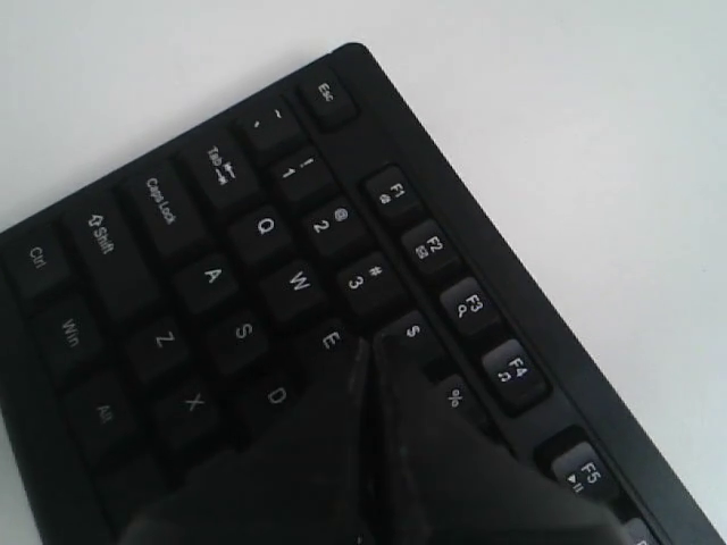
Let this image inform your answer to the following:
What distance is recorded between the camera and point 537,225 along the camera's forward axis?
0.573ft

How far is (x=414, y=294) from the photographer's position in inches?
6.01

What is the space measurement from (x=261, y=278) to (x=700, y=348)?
4.95 inches

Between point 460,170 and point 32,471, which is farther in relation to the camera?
point 460,170

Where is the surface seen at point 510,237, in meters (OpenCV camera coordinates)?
(0.046, -0.004, 0.174)

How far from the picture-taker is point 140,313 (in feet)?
0.504

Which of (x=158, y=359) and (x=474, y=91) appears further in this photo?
(x=474, y=91)

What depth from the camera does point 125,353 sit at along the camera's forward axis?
151 mm

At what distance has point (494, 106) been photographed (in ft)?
0.617

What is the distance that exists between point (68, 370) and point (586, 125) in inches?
6.77

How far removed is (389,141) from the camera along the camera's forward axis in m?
0.168

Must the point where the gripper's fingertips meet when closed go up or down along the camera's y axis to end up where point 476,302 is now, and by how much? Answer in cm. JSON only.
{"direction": "up", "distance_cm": 2.0}

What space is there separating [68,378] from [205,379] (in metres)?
0.037

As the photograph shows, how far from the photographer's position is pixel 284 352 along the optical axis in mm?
149

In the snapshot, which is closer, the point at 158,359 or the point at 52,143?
the point at 158,359

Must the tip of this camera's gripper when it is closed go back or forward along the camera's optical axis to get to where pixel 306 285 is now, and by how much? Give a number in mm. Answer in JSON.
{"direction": "forward", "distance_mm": 33}

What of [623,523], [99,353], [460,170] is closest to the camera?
[623,523]

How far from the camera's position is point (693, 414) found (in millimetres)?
155

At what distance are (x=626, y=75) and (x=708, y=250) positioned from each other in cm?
6.4

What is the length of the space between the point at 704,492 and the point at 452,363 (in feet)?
0.248

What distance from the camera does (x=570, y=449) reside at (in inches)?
5.40

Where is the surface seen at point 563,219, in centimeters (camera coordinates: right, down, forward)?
(6.3, -0.9, 17.5)

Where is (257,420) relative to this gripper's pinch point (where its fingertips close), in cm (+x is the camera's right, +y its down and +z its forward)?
(-2.8, 1.0, 2.3)

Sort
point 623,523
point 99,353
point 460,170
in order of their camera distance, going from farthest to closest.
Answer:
1. point 460,170
2. point 99,353
3. point 623,523

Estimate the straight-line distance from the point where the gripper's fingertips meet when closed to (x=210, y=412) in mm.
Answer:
48

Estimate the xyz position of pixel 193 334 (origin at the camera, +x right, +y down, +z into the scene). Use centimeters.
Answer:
(-4.6, 2.3, 15.2)

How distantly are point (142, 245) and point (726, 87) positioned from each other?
19.1 centimetres
